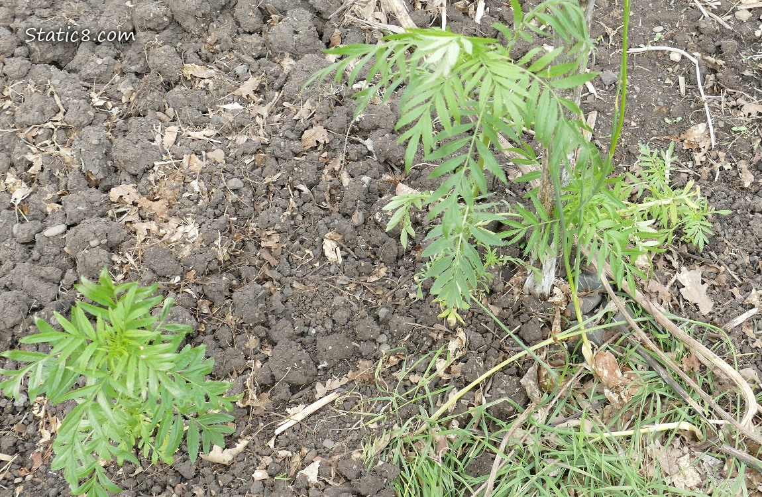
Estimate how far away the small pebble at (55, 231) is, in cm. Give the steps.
Opposite edges: (43, 234), (67, 226)
Physical span ≈ 12.7 cm
Apparent span = √((67 - 43)² + (234 - 226)²) = 25 px
Focal length ≈ 580 px
Depth = focal length · physical span / apparent span = 580 · 12.7 / 25 = 294.6 cm
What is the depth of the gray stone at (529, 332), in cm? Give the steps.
Opposite edges: (520, 335), (540, 324)
Physical span ≈ 10.9 cm
Apparent span = √((540 - 520)² + (335 - 324)²) = 23 px
Depth = focal length · physical span / apparent span = 580 · 10.9 / 23 = 274.9 cm
